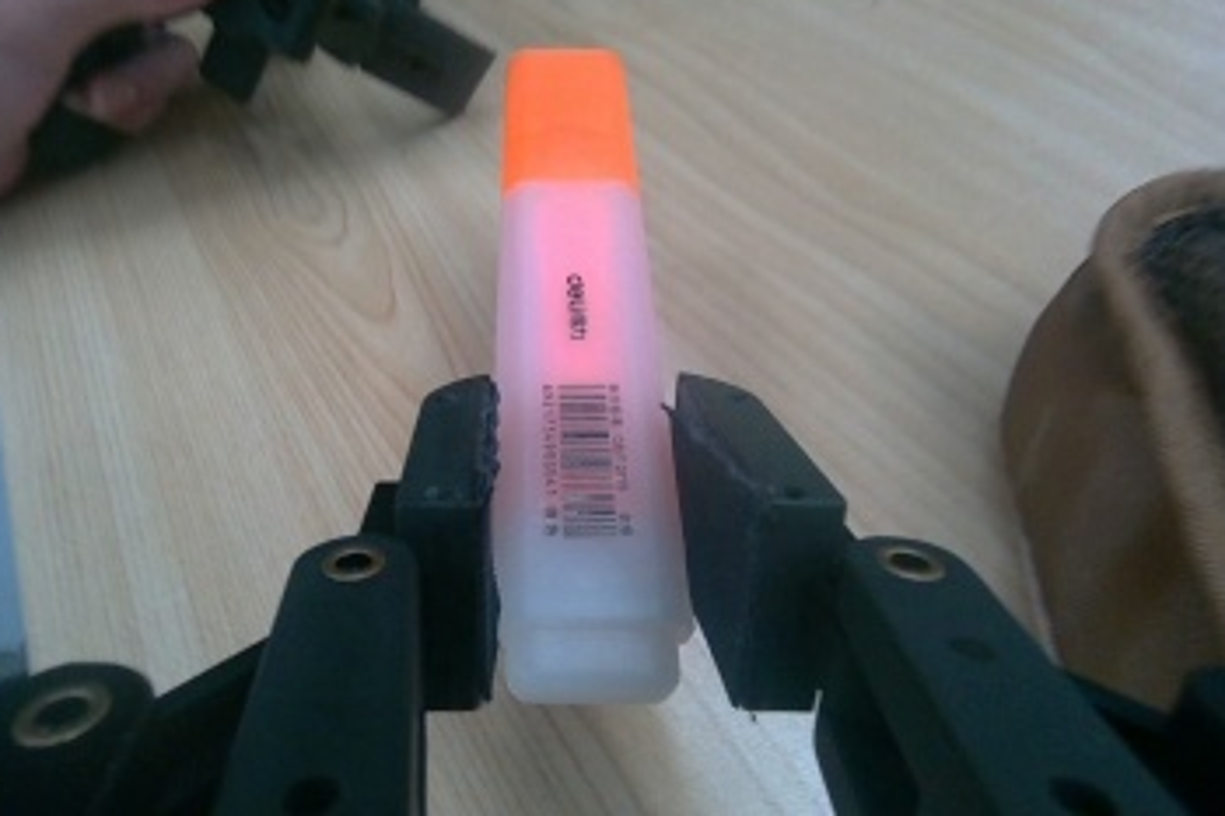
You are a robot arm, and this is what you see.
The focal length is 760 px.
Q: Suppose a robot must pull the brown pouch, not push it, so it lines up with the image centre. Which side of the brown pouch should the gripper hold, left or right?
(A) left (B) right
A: A
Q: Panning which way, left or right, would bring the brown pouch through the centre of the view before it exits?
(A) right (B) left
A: A
